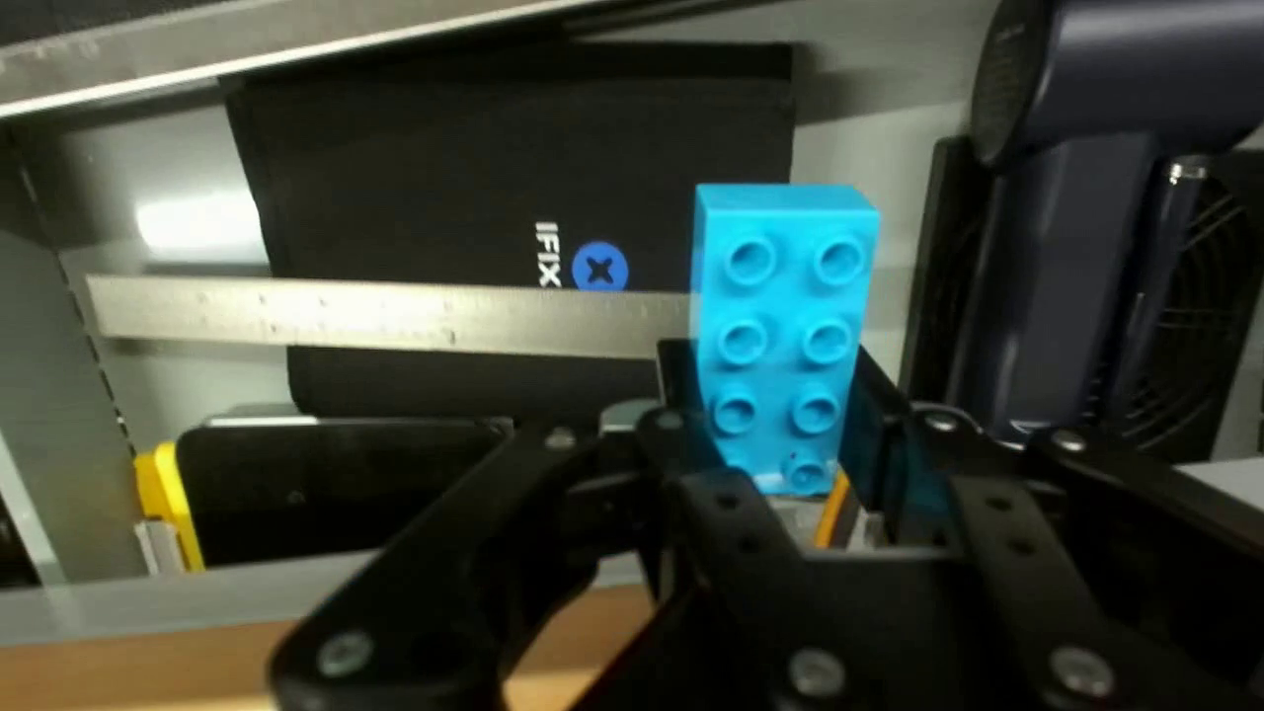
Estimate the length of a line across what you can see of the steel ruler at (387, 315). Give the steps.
Real size ≈ 2.6 cm
Edges: (386, 349), (388, 284)
Apparent size = sqrt((388 - 386)^2 + (349 - 284)^2) = 65 px
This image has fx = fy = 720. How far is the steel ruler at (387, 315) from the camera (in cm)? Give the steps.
Distance = focal length * real size / apparent size = 720 * 2.6 / 65 = 28.8 cm
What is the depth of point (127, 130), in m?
0.304
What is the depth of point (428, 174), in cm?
28.1
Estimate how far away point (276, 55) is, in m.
0.234
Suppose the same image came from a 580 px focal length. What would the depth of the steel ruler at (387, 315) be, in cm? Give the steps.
Distance = focal length * real size / apparent size = 580 * 2.6 / 65 = 23.2 cm
